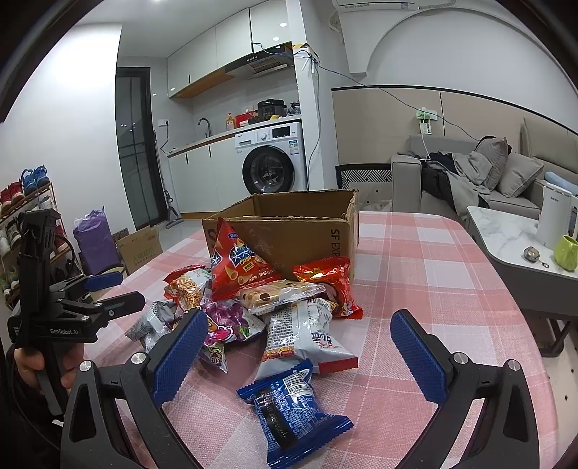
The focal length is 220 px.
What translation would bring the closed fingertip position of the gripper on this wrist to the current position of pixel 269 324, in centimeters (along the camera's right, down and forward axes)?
(-2.8, 3.2, 6.3)

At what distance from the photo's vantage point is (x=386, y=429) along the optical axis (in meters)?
0.12

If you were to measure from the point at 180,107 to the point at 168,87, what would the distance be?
403mm

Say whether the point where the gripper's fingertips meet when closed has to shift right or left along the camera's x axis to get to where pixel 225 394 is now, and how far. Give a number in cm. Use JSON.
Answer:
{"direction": "left", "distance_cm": 7.0}

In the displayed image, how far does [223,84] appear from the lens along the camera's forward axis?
2.31 metres

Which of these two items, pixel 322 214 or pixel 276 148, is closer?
pixel 322 214

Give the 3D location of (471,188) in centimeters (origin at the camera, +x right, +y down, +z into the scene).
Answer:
(133.8, -47.7, 129.0)

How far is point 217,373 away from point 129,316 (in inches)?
8.30

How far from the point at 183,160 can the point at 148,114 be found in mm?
924

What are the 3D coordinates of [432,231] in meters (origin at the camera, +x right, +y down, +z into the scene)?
(0.306, -0.042, 0.442)

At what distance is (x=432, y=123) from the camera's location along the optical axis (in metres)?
1.93

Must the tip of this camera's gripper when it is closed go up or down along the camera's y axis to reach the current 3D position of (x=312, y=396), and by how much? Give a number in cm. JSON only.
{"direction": "down", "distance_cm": 7.1}

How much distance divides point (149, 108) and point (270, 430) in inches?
135.14

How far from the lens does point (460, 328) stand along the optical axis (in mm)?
198

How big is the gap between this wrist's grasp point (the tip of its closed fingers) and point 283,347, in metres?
0.06

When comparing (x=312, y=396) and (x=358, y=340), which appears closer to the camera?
(x=312, y=396)

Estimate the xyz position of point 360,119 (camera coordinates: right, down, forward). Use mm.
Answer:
(731, -1560, 2251)

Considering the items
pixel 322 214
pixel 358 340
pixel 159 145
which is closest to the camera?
pixel 358 340

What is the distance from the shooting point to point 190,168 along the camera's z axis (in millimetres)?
2458

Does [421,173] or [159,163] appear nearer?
[421,173]

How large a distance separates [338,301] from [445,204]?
1616mm

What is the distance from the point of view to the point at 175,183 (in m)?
2.66

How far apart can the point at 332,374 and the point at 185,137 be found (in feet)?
11.60

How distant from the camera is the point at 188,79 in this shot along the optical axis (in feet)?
6.58

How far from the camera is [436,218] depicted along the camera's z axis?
517mm

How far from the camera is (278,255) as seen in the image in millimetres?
272

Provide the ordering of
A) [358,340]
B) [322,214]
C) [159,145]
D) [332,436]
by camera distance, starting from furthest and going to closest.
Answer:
[159,145]
[322,214]
[358,340]
[332,436]
